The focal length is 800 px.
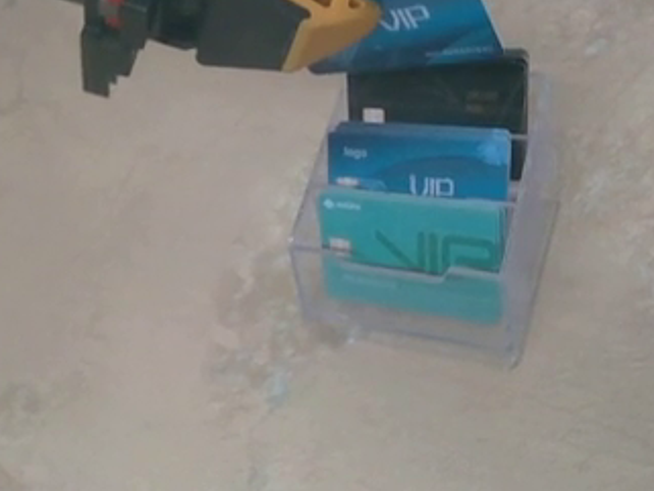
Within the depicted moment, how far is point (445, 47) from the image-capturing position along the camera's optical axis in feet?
1.019

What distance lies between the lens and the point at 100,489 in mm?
386

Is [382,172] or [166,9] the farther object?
[382,172]

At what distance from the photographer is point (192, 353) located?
0.416m

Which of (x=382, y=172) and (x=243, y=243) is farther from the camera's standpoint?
(x=243, y=243)

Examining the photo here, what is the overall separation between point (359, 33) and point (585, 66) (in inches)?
7.80

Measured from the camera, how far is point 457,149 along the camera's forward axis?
14.24 inches

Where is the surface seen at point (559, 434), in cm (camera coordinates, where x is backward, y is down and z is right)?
(-33.3, 7.5, 9.3)

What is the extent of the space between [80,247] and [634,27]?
0.351 metres

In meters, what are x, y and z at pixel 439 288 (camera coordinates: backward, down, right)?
(-0.363, 0.018, 0.049)

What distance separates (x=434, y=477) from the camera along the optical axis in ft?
1.113

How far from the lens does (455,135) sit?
1.189 ft

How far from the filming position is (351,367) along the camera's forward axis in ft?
1.253

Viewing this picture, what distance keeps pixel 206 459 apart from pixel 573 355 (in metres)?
0.171

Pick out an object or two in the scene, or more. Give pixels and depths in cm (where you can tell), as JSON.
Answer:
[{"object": "clear tiered stand", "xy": [520, 288]}, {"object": "thin blue plastic card", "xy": [434, 11], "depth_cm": 29.2}]

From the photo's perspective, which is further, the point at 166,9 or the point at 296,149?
the point at 296,149

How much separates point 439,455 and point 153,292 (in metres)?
0.188

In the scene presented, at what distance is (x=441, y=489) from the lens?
33.6 cm
